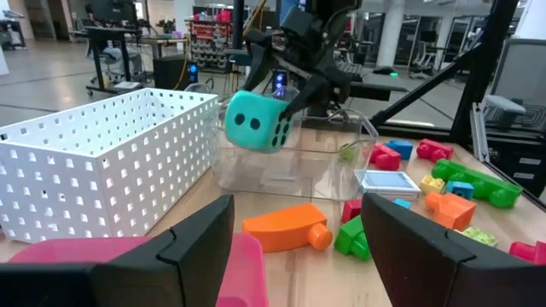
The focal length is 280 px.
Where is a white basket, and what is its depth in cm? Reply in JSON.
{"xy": [103, 161], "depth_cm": 25.2}
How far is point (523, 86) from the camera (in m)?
1.67
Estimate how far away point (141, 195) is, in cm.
31.2
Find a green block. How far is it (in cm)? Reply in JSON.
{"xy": [351, 243], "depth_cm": 31.0}
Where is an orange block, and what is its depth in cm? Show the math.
Position in the image: (288, 228)
Endpoints: (242, 230), (325, 225)
Size in the image = √((325 − 242)² + (230 − 225)²) = 83 px
True size ≈ 9.5 cm
Depth = focal length × true size / size in the image = 280 × 9.5 / 83 = 32.0 cm
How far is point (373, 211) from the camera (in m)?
0.10
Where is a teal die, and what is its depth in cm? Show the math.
Position in the image: (257, 129)
Endpoints: (225, 114), (290, 132)
Size in the image = √((290 − 225)² + (132 − 114)²) = 67 px
True size ≈ 10.0 cm
Depth = focal length × true size / size in the image = 280 × 10.0 / 67 = 41.8 cm
